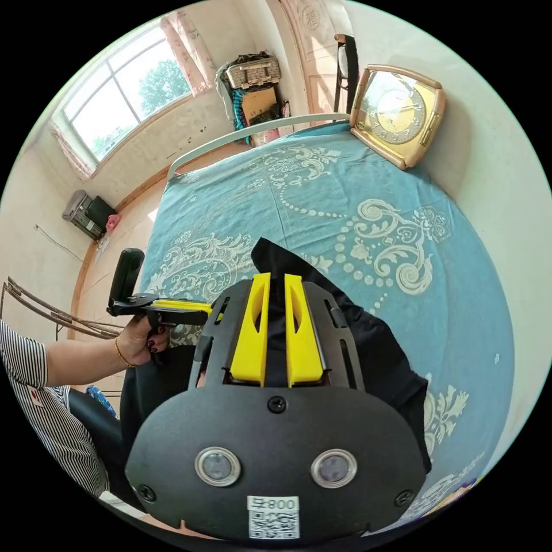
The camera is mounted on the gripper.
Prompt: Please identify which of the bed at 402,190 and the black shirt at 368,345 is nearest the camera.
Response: That would be the black shirt.

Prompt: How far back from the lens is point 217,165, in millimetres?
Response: The depth is 551 mm.

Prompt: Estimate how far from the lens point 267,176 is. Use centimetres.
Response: It's 45.5 cm away.

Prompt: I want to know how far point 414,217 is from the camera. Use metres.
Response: Point 414,217 sits about 0.296 m away.

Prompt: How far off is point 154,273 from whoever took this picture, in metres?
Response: About 0.388 m.

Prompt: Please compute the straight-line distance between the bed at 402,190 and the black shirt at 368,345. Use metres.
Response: Roughly 0.434 m in a straight line.

